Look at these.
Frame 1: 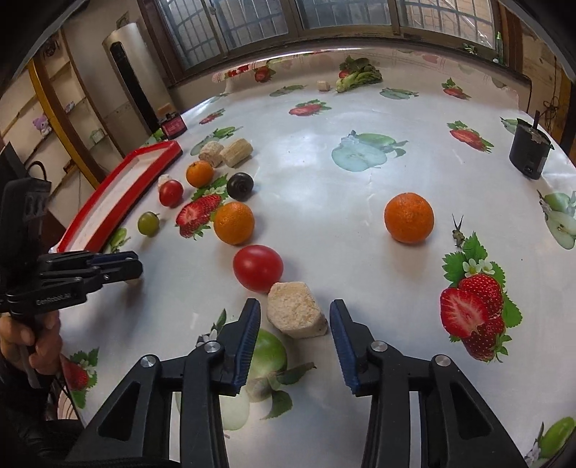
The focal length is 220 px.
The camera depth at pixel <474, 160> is 7.1 in.
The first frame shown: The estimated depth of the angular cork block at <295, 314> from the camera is 4.4 in.
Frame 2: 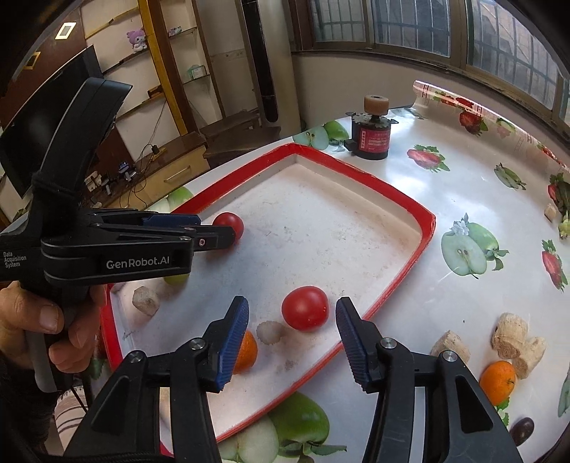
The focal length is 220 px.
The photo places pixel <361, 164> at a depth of 11.0 in.
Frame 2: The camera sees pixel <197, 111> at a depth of 61.1 in.
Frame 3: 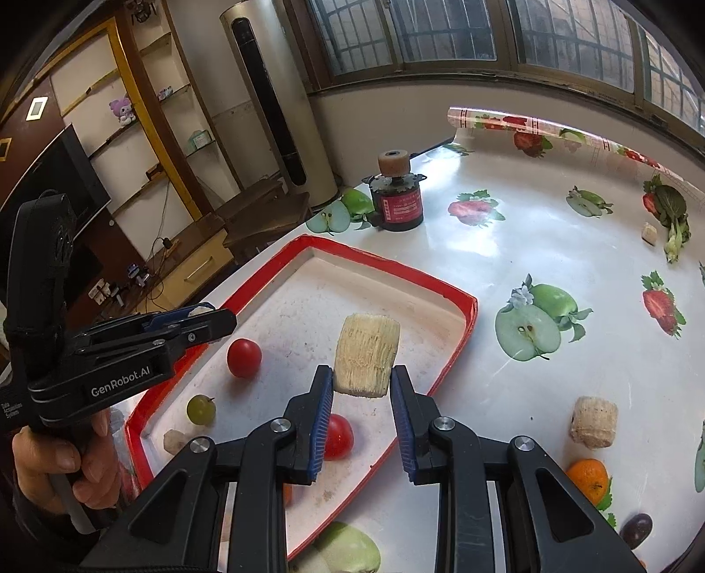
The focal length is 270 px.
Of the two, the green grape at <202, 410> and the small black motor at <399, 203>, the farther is the small black motor.
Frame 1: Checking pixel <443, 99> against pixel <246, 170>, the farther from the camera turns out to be pixel <443, 99>.
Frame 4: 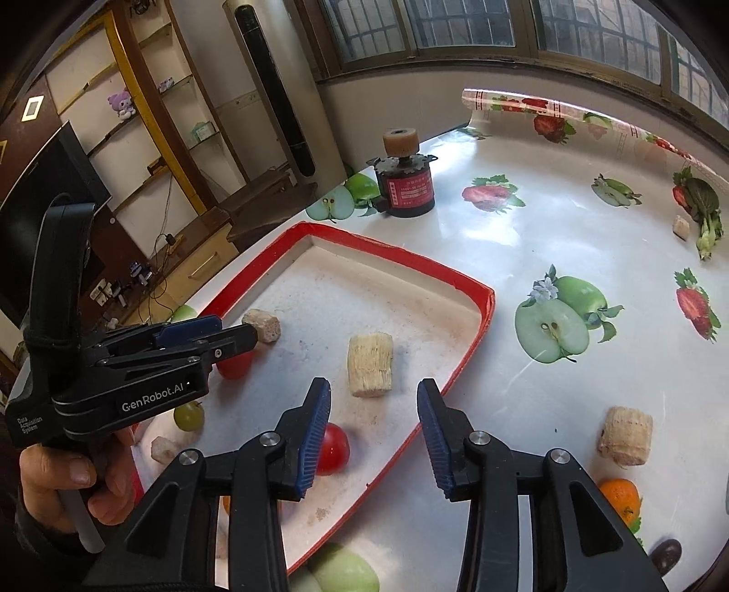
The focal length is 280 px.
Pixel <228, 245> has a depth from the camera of 59.4 in.
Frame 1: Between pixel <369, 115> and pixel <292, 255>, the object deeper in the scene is pixel <369, 115>.
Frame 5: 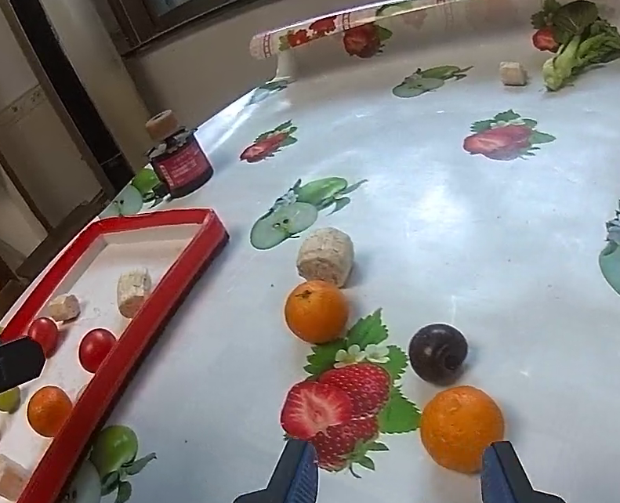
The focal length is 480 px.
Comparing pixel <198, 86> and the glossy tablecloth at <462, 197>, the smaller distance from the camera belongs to the glossy tablecloth at <462, 197>.
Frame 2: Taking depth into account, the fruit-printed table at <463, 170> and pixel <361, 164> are 7.0 in apart.
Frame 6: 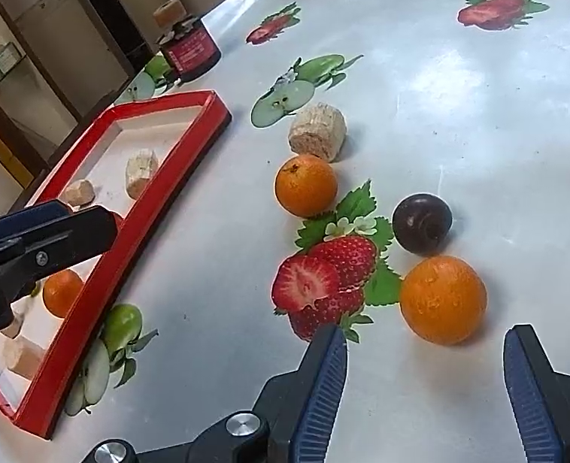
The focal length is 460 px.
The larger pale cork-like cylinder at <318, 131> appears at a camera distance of 10.3 in.
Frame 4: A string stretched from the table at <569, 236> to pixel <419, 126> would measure 57.3 in.
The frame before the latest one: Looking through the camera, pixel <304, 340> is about 10.3 in away.
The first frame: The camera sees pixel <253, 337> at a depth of 3.8 in.
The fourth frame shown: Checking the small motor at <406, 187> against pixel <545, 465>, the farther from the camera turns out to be the small motor at <406, 187>.
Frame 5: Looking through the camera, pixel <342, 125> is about 19.6 in away.
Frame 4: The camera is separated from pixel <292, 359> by 8.0 in.
